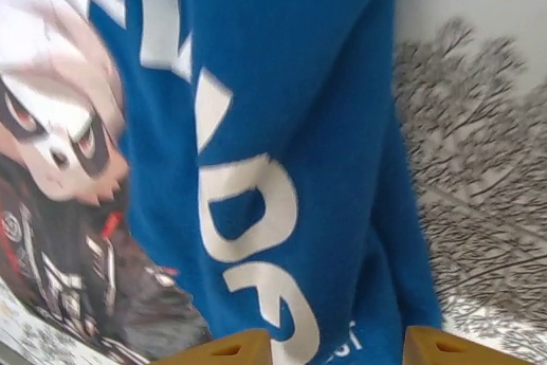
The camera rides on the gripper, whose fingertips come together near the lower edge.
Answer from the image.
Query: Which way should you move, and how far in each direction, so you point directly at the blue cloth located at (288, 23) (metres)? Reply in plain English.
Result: Pointing the fingers straight at the blue cloth located at (288, 23) calls for a shift of 0.008 m to the left and 0.067 m up.
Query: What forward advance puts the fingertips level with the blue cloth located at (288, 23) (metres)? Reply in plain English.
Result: Along the gripper's pointing direction, the blue cloth located at (288, 23) lies ahead of the fingertips by 0.006 m.
